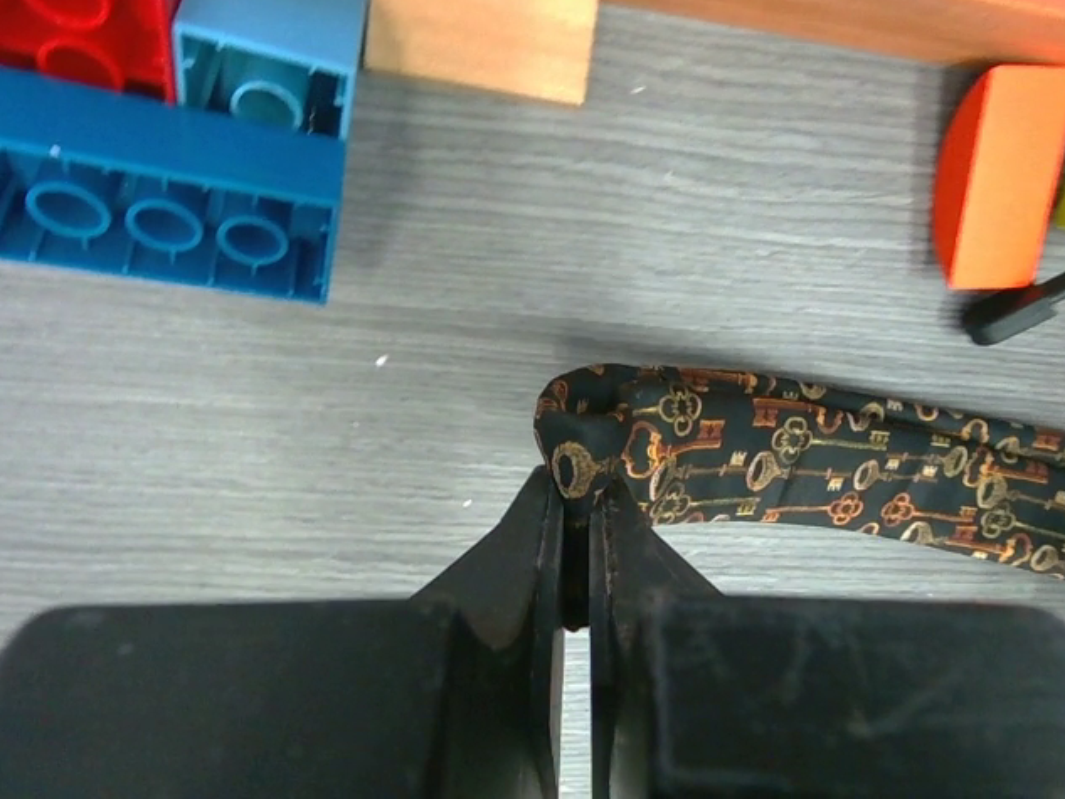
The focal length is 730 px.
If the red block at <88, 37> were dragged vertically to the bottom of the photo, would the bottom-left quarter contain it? yes
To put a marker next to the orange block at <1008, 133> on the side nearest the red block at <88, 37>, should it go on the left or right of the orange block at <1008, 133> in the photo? left
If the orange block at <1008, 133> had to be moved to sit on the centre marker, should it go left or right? left
